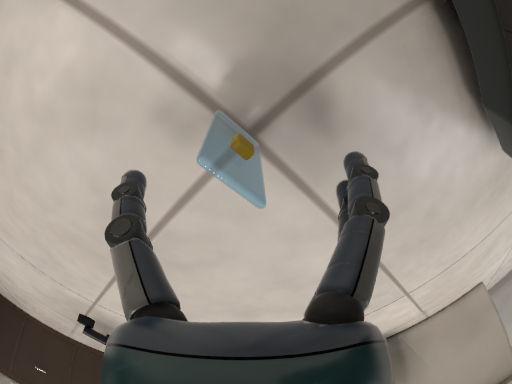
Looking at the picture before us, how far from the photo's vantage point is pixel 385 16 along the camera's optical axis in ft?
0.335

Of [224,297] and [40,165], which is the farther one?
[224,297]

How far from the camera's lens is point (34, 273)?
348 mm

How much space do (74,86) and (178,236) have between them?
0.192 m

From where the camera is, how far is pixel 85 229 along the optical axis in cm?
22.7

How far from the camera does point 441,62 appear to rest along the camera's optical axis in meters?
0.117

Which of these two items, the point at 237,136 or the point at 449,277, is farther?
the point at 449,277

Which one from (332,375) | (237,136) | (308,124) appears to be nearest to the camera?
(332,375)

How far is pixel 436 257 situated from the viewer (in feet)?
1.084

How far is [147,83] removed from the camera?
5.21 inches

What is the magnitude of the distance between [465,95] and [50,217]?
54.5 cm

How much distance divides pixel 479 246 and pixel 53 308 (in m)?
1.610

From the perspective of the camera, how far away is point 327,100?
148 millimetres

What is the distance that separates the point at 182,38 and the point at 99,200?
18.9cm

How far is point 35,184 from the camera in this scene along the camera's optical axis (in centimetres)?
17.6

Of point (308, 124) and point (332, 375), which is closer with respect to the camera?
point (332, 375)

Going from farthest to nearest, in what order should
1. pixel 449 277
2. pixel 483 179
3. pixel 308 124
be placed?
pixel 449 277 → pixel 483 179 → pixel 308 124

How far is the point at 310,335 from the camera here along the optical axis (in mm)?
37

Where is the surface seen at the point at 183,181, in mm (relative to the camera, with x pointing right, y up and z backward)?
(-66, 10, -189)

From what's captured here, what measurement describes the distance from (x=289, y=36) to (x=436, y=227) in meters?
0.347

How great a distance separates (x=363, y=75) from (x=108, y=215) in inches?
11.49

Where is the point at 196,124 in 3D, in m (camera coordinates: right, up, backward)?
(-0.046, 0.052, -0.157)

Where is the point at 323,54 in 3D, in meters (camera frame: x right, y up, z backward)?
(0.048, 0.097, -0.126)
